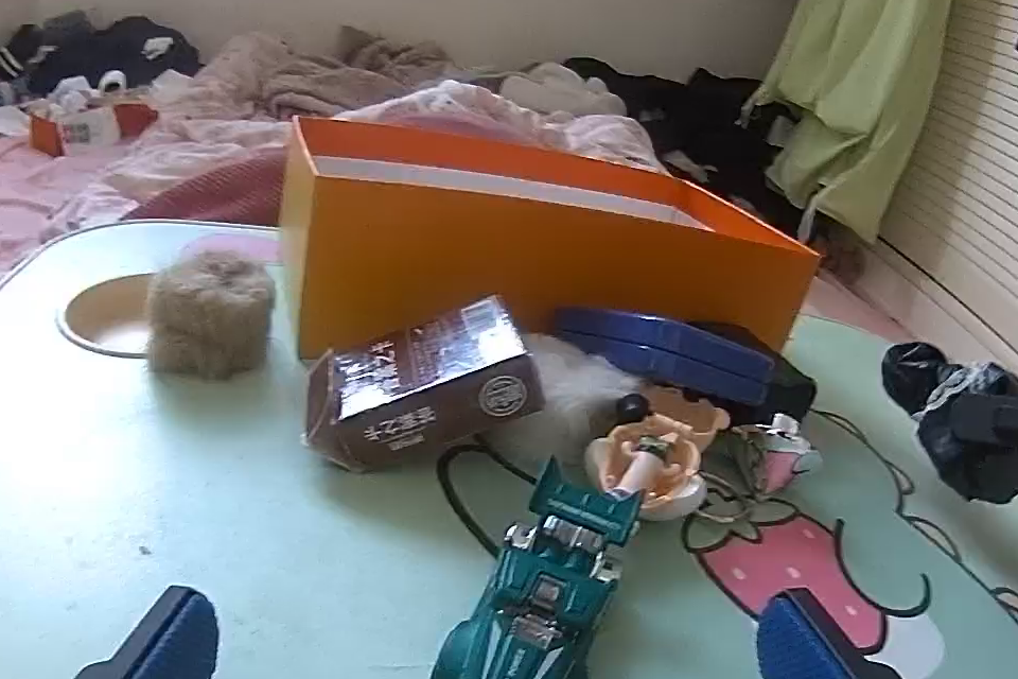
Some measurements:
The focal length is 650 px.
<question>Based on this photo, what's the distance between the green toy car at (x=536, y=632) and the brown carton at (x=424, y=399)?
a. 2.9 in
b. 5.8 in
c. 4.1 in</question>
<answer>a</answer>
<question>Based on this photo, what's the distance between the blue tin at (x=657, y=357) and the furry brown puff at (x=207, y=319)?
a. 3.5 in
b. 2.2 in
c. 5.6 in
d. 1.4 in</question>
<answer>c</answer>
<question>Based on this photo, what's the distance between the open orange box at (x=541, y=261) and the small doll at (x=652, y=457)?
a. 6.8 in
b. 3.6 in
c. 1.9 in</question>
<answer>b</answer>
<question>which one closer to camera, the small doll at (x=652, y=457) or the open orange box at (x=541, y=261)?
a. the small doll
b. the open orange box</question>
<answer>a</answer>
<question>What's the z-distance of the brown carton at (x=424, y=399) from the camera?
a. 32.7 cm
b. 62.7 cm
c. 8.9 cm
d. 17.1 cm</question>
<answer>d</answer>
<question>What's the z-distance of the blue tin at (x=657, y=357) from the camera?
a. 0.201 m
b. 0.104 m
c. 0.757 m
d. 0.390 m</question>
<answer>a</answer>
